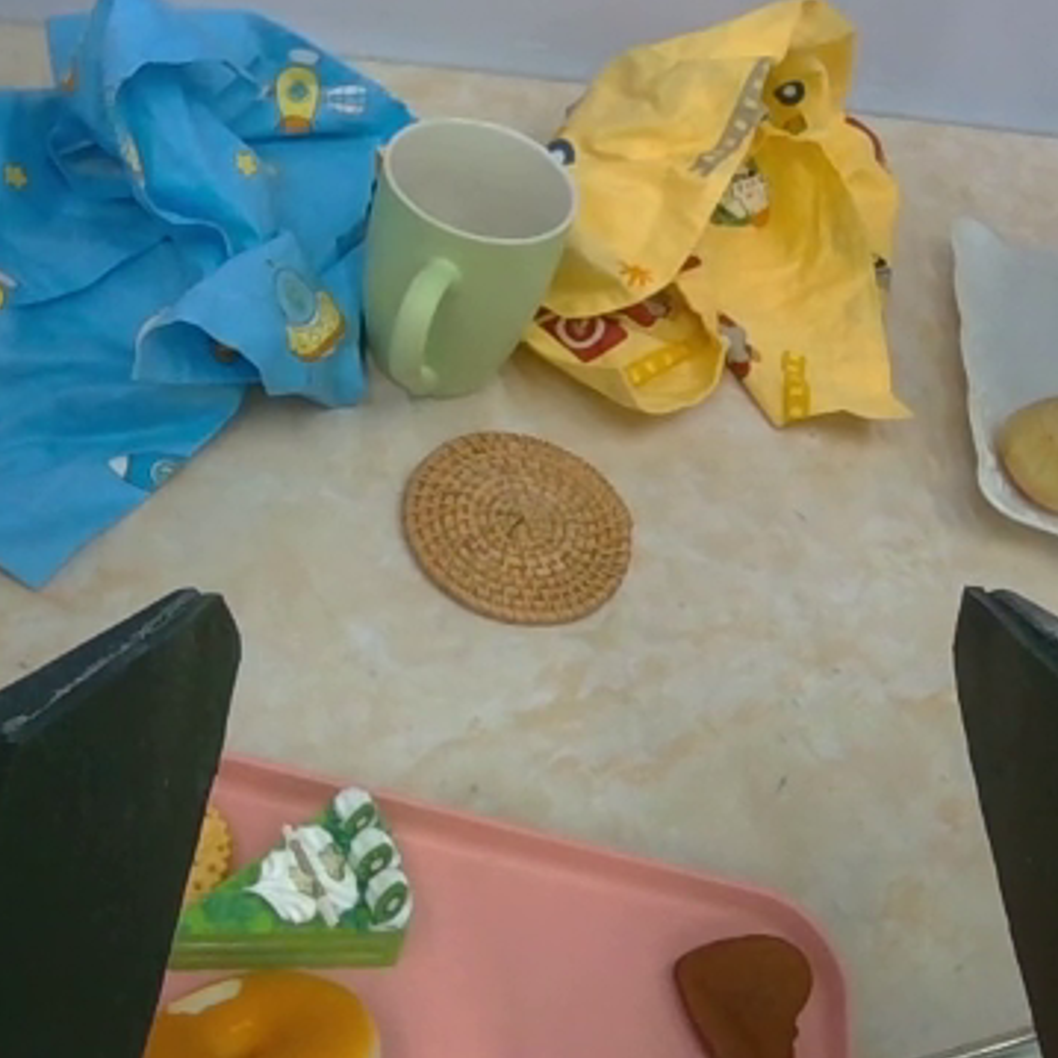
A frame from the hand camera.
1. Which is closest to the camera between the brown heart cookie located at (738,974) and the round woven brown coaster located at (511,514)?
brown heart cookie
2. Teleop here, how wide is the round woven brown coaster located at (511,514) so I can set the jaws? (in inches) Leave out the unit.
3.8
